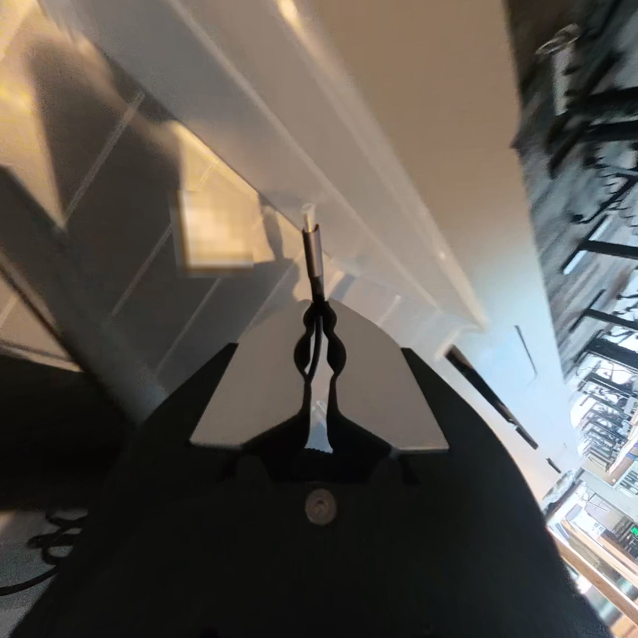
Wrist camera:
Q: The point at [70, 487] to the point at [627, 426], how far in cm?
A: 623.1 centimetres.
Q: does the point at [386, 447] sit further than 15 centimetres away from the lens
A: No.
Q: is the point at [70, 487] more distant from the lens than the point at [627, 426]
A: No.
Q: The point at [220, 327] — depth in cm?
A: 17.2 centimetres.
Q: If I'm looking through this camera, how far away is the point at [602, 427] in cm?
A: 424.7 centimetres.
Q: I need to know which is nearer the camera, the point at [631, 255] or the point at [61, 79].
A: The point at [61, 79].
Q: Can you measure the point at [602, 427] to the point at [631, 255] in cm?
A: 387.6 centimetres.
